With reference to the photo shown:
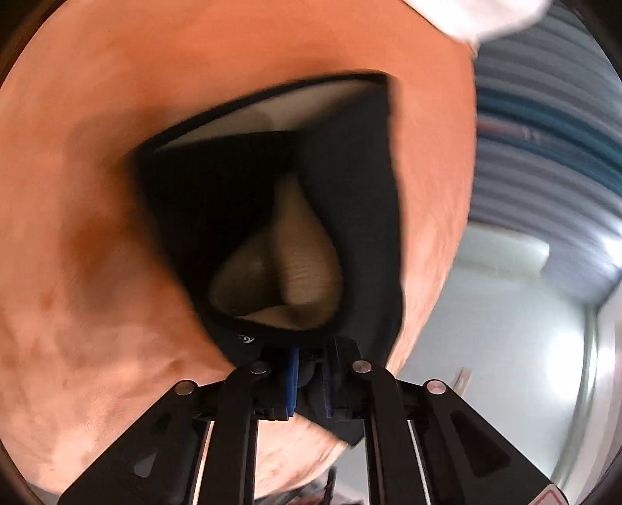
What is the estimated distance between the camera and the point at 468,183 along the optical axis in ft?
3.229

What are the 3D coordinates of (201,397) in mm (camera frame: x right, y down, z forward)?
(-36, 46, 64)

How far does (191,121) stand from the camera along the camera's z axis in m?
0.078

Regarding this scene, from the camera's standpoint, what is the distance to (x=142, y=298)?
0.281ft

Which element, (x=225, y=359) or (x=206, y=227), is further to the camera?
(x=225, y=359)

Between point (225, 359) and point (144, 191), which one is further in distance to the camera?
point (225, 359)

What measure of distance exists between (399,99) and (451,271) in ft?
7.895

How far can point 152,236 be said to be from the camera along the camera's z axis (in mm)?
83

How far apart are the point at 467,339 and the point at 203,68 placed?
215.2 cm

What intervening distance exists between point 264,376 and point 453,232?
1004 millimetres

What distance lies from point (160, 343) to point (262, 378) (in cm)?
6.4

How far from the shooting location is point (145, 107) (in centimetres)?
6.1

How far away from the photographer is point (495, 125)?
3.879ft

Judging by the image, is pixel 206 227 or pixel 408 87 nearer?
pixel 206 227

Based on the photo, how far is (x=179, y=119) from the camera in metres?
0.074

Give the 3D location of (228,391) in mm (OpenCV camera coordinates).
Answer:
(-25, 40, 62)

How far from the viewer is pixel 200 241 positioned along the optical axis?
0.096 metres
